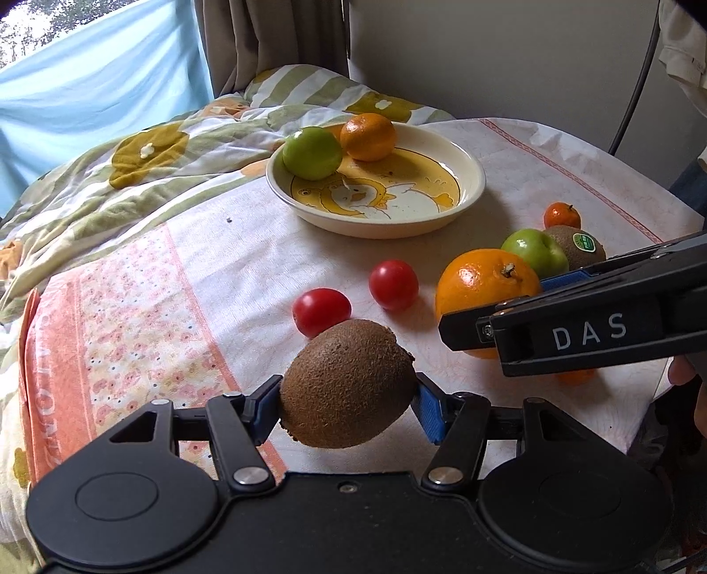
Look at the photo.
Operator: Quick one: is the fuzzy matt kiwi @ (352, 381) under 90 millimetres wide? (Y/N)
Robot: Y
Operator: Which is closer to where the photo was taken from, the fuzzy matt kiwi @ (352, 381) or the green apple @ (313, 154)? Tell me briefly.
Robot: The nearer one is the fuzzy matt kiwi.
